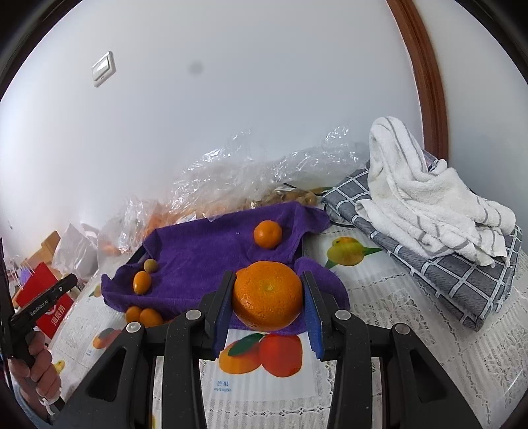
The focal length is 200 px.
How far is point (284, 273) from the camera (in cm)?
10.6
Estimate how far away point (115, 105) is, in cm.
35.8
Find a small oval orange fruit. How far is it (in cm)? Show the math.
Pixel: (266, 234)
Edges: (253, 234), (281, 234)
Apparent size = 281 − 253 = 28 px
True size ≈ 4.2 cm
Distance = focal length × true size / apparent size = 200 × 4.2 / 28 = 30.0 cm
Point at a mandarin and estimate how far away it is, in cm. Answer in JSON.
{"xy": [268, 289], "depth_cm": 9.8}
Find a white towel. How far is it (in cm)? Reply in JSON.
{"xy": [431, 213], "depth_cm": 17.4}
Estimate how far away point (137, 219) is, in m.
0.43
